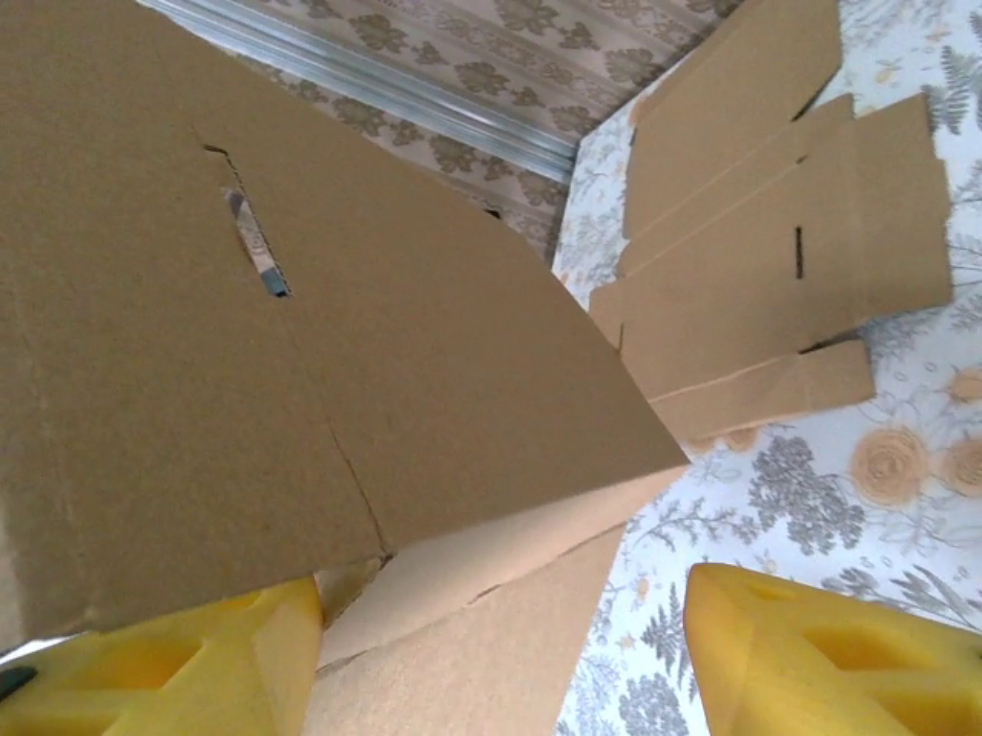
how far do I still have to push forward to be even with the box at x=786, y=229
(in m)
~0.332 metres.
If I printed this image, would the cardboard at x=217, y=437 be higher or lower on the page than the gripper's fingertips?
Higher.
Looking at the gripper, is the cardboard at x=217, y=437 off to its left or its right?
Left.
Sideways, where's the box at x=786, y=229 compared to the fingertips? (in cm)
Right by 19.7 centimetres.
